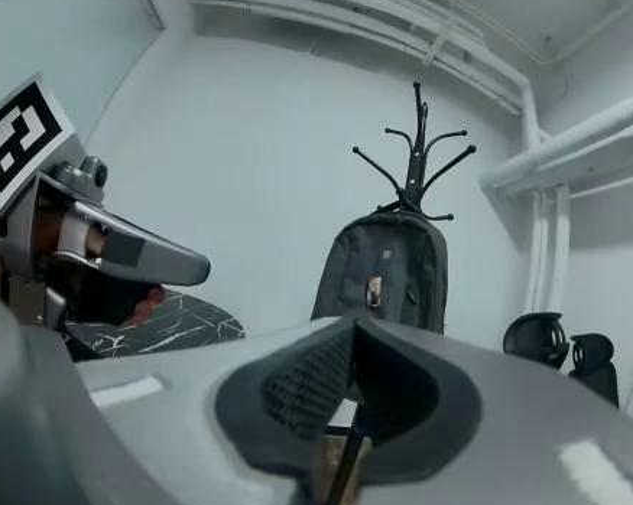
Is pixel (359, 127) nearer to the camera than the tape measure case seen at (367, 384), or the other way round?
The camera can't see the tape measure case from here.
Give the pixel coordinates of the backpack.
(380, 274)
